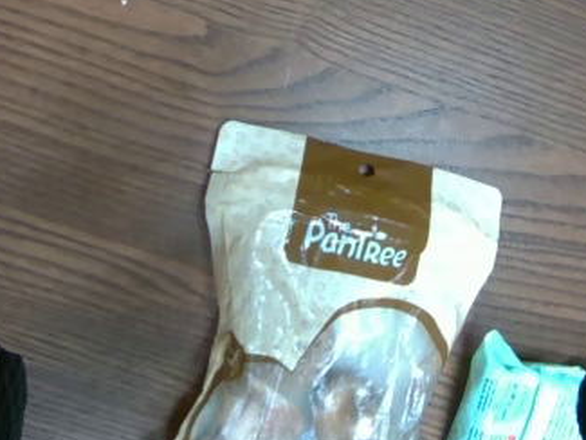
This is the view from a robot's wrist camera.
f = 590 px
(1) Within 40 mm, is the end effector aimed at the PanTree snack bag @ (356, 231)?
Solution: Nope.
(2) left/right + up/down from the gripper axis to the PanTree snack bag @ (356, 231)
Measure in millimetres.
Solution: 30 right; 80 down
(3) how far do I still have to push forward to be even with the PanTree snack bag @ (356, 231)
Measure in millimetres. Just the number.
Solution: 171
